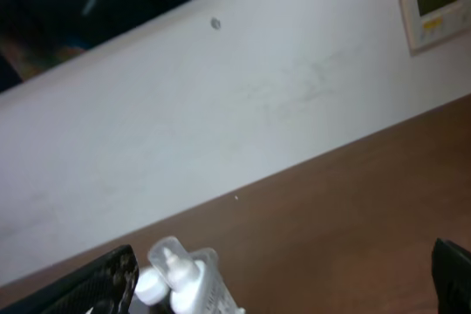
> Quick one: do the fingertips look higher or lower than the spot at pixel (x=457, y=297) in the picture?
In the picture, the fingertips appear higher than the spot at pixel (x=457, y=297).
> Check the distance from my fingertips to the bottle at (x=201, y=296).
About 0.212 m straight-line.
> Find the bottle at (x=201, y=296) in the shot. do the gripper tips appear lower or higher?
In the shot, the gripper tips appear higher than the bottle at (x=201, y=296).
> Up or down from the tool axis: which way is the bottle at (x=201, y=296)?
The gripper should go down.
